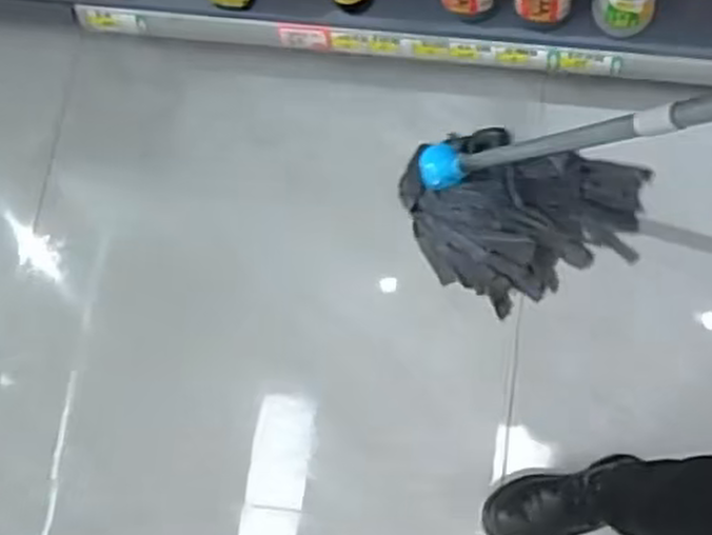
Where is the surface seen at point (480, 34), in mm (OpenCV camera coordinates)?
(185, -341, 1171)

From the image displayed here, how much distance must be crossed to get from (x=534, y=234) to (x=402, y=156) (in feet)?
0.85

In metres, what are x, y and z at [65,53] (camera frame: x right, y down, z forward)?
(-0.507, -0.390, 1.577)

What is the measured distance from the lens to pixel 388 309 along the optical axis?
1283 millimetres

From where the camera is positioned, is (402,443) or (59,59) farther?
(59,59)

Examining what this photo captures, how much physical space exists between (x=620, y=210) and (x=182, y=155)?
2.245 feet

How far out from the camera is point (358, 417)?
4.076 feet

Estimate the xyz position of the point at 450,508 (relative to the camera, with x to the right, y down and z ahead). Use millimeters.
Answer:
(144, 349, 1218)

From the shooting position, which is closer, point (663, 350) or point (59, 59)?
point (663, 350)

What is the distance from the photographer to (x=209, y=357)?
52.76 inches

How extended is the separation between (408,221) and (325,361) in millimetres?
257

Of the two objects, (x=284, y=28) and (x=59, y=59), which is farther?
(x=59, y=59)

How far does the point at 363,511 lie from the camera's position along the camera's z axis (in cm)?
123.2

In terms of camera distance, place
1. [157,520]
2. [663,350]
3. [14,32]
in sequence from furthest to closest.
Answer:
[14,32]
[157,520]
[663,350]

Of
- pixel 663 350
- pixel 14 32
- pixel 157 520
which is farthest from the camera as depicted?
pixel 14 32

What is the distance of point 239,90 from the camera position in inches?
52.37

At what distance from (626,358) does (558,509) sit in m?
0.27

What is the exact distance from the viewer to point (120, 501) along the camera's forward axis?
1.35 meters

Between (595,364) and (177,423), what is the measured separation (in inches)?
25.32

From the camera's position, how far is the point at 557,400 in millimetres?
1216

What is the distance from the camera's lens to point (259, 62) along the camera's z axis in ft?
4.32

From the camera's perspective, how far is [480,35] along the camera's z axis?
1.17m

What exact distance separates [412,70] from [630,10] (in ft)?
1.28
